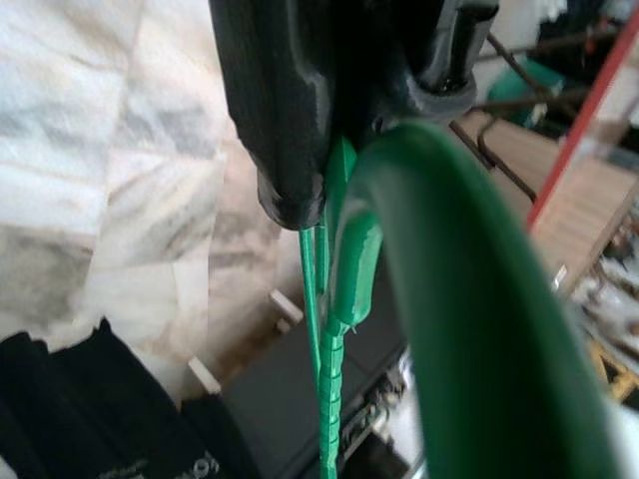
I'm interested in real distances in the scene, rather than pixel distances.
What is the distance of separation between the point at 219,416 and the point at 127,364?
0.743 ft

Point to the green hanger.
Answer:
(469, 330)

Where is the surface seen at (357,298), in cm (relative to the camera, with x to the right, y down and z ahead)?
(0.7, 0.9, 7.2)

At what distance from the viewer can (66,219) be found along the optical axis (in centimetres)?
85.7

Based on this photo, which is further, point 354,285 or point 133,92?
point 133,92

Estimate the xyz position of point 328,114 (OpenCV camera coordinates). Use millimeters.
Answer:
(2, -21, 63)

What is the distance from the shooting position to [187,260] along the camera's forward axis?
122.3cm

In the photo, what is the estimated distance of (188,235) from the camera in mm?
1165

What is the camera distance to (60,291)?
37.23 inches

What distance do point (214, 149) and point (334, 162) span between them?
3.463 feet

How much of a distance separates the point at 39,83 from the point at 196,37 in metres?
0.318

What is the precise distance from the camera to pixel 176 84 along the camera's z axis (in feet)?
2.863

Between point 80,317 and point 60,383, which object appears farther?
point 80,317

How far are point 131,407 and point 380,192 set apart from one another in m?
0.875

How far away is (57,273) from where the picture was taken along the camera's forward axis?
91.1cm

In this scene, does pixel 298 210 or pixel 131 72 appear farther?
pixel 131 72

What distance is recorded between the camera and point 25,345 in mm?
776

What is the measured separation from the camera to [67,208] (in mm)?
845
